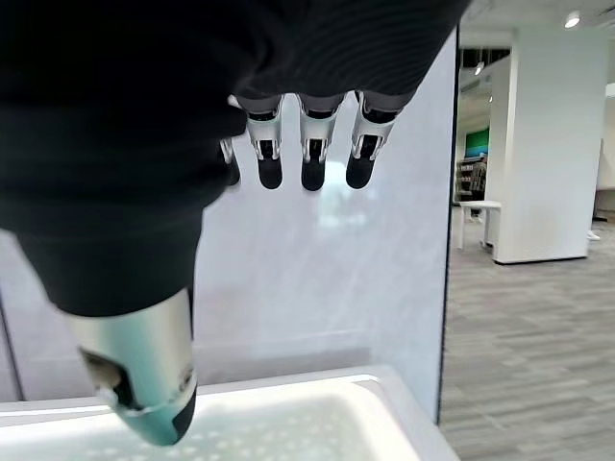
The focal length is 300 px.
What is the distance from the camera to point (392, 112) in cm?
12.4

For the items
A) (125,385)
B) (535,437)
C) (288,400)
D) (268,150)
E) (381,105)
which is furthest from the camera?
(535,437)

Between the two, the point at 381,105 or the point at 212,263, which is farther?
the point at 212,263

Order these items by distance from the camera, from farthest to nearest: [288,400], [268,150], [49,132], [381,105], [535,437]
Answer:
[535,437]
[288,400]
[268,150]
[381,105]
[49,132]

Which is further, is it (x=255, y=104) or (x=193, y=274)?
(x=255, y=104)

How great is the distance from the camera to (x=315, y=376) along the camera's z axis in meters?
0.48

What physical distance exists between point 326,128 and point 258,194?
304 millimetres

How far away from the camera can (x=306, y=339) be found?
0.48 metres

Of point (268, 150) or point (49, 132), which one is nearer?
point (49, 132)

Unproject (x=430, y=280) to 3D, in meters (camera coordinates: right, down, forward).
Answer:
(0.231, 0.061, 0.511)

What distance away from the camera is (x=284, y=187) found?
0.46 m

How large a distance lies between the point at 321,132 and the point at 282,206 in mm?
303

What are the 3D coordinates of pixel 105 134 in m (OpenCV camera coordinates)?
(-0.025, -0.015, 0.041)

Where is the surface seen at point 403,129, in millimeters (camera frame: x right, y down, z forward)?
(172, -180, 477)

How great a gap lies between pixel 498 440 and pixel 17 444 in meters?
1.47

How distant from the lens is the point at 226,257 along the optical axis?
45.1 cm

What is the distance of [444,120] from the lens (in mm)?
487

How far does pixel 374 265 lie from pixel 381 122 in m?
0.38

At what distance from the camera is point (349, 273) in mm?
486

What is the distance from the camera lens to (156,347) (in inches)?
2.42

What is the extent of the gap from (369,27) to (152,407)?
0.09 meters

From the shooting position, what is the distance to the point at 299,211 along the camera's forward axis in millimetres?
463

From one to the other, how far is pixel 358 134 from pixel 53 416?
0.52 meters
